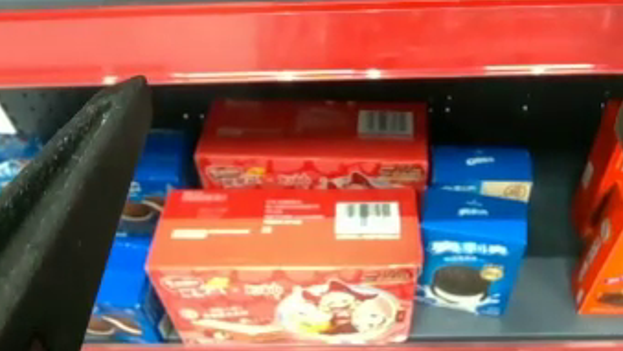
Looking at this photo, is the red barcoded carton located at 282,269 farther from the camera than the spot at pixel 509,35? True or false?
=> true
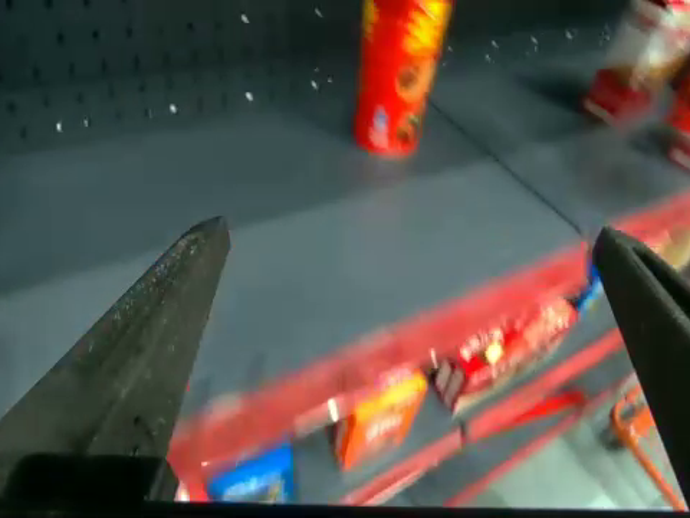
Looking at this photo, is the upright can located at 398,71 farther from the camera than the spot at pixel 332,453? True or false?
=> false
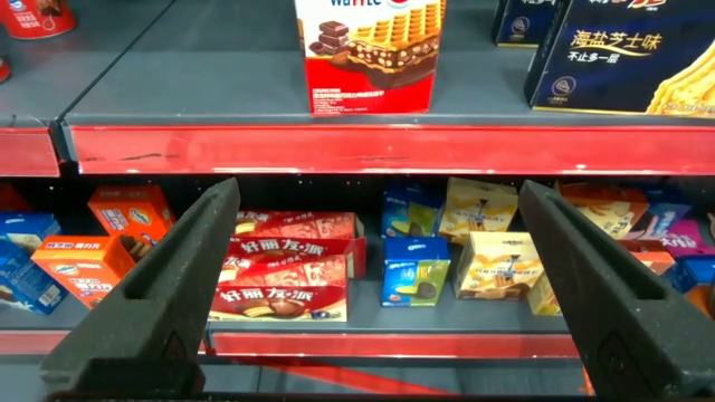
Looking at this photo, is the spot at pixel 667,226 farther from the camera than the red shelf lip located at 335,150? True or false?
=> true
